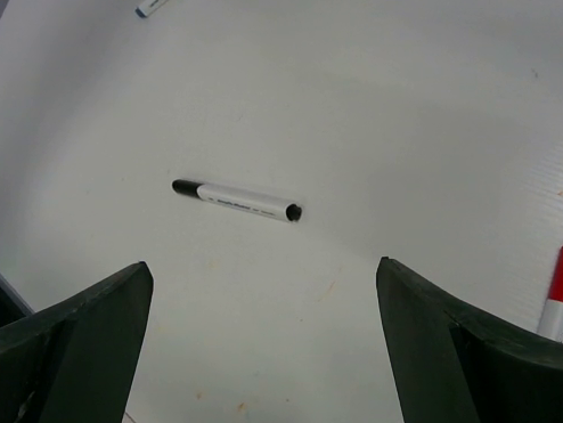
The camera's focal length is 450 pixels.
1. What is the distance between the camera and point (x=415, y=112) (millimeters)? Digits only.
300
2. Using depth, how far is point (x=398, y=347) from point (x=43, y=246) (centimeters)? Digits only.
43.9
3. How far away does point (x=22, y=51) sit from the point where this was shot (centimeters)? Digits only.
57.3
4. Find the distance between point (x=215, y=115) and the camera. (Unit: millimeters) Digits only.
385
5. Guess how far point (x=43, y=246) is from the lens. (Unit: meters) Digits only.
0.463
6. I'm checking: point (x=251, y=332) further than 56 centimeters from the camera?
nope
